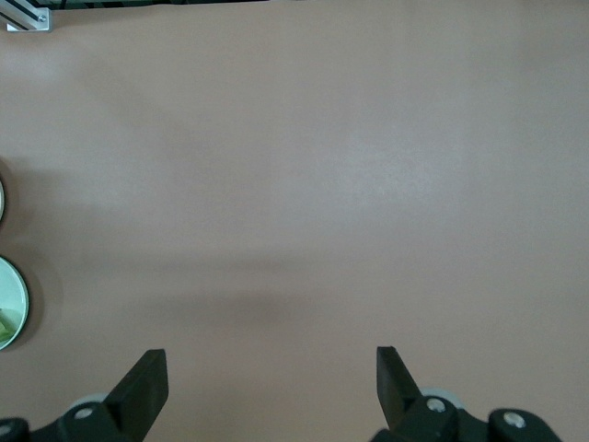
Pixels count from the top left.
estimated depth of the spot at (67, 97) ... 65 cm
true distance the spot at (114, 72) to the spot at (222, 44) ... 20 cm
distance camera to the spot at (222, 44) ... 62 cm
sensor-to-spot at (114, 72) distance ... 64 cm
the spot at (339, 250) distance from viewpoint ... 63 cm
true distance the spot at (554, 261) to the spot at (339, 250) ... 37 cm
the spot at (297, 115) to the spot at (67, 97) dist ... 42 cm
